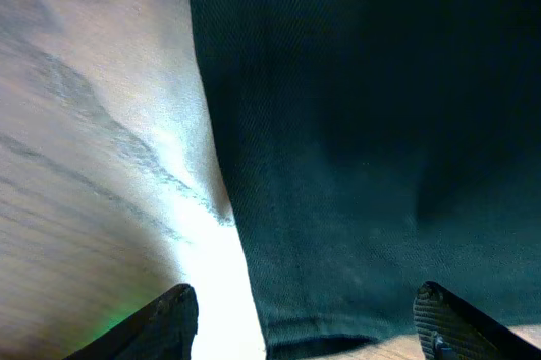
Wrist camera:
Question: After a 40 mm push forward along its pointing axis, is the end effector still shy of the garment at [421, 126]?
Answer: No

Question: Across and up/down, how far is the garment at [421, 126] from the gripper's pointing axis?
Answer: Right 3.6 cm, up 4.4 cm

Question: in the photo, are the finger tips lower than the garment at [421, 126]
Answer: Yes

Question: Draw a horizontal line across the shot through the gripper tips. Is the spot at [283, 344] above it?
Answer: No

